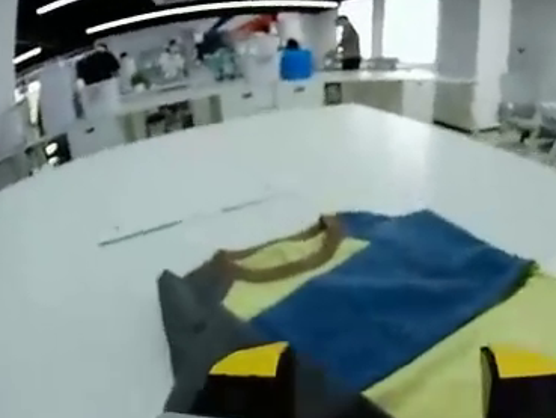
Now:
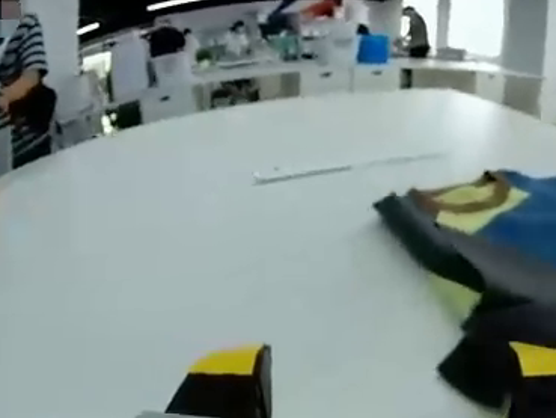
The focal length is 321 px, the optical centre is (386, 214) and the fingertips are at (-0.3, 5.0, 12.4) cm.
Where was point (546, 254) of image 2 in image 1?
[338, 351]
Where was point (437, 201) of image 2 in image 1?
[239, 266]
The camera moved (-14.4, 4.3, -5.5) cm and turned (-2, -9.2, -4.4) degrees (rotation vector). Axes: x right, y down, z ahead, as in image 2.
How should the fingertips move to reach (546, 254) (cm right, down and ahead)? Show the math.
Same point in image 1: (338, 351)
Lens distortion: too large to triangulate
Estimated depth ≈ 26.4 cm
Right of the camera ≈ 14.6 cm
Down from the camera ≈ 3.6 cm
Offset = (right, down, depth) - fingertips = (14.6, 3.6, 26.4) - (-0.3, 5.0, 12.4) = (14.9, -1.4, 14.0) cm
Between the fingers? no
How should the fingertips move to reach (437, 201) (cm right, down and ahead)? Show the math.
Same point in image 1: (239, 266)
Lens distortion: too large to triangulate
Estimated depth ≈ 33.8 cm
Right of the camera = (x - centre x) · depth / focal length = (437 - 386) · 33.8 / 321 = 5.4 cm
Down from the camera = (y - centre y) · depth / focal length = (201 - 214) · 33.8 / 321 = -1.4 cm
Offset = (right, down, depth) - fingertips = (5.4, -1.4, 33.8) - (-0.3, 5.0, 12.4) = (5.7, -6.4, 21.4) cm
Between the fingers? no
